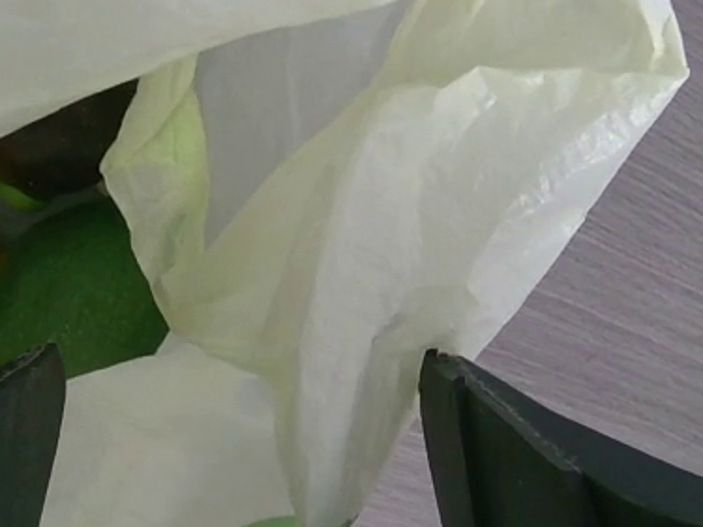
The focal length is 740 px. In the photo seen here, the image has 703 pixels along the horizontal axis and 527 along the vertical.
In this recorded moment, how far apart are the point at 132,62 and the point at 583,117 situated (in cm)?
8.5

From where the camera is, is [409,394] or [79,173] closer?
[409,394]

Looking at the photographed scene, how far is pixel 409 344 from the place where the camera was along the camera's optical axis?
0.473 feet

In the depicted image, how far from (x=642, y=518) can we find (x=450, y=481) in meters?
0.066

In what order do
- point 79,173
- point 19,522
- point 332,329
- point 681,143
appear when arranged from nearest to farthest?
point 19,522
point 332,329
point 79,173
point 681,143

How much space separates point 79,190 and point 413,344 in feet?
0.409

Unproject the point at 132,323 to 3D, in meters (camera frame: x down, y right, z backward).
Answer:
(0.017, -0.062, -0.201)

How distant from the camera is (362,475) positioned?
145 mm

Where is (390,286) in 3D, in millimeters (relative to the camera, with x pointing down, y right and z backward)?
(4, 7, -141)

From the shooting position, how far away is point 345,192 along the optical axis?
5.37 inches

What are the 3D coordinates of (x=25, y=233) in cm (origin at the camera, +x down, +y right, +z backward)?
(-1.0, -10.2, -22.0)

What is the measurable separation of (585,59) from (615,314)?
23.5 cm

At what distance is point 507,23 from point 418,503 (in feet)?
0.767

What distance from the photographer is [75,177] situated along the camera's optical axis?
212 mm

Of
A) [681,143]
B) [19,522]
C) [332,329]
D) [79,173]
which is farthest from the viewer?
[681,143]

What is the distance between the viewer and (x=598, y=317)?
35.4 centimetres

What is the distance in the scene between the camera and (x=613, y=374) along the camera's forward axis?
362mm

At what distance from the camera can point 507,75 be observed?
14.2 cm

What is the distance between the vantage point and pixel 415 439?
32.0 cm

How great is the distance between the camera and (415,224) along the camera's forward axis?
0.460ft

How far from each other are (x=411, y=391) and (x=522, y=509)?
4.7 cm

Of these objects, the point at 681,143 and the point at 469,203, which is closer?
the point at 469,203

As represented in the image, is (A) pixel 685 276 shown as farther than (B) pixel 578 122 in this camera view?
Yes
